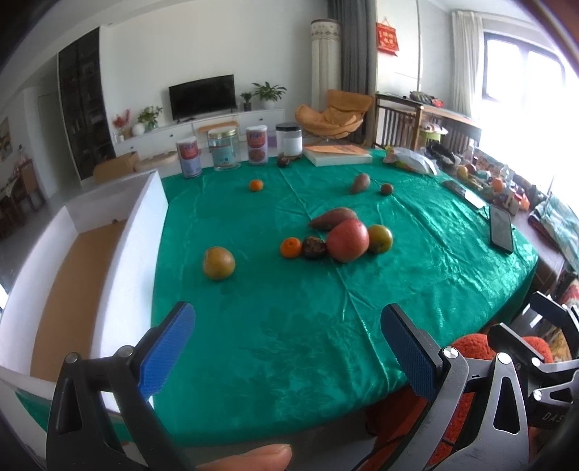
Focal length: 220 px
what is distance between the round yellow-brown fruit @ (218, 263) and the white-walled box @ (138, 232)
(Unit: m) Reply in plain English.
Just about 0.135 m.
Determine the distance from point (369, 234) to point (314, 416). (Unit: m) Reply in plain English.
Estimated: 0.267 m.
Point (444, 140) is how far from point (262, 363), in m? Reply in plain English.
roughly 3.507 m
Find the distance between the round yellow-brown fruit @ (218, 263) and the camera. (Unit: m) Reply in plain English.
I'd estimate 0.290 m.
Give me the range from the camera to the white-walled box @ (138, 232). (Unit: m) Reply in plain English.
I'd say 0.276 m.
